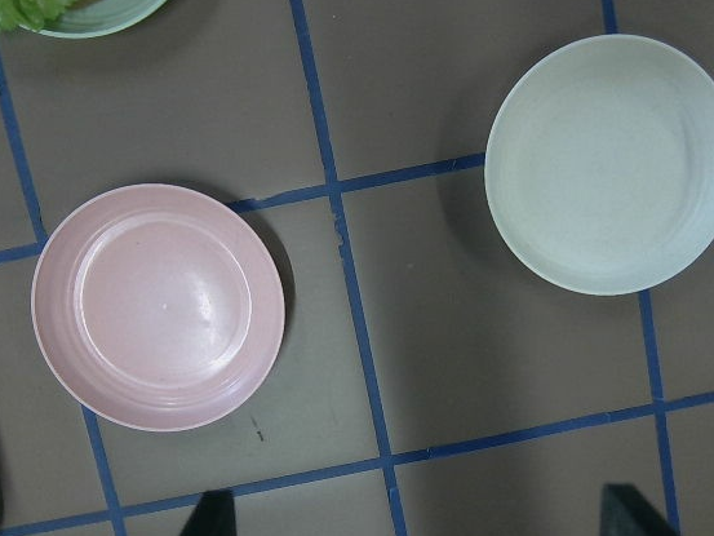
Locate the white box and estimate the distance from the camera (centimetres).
No white box visible
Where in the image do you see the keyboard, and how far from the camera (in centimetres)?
Not in frame
Is the pink plate @ (x=159, y=306) in excess of 25 centimeters from the lens?
Yes
Can you tell how far the point at (x=187, y=424) is from the camera (centimetres)? Number only.
50.5
Locate the cream plate with one point.
(x=612, y=163)
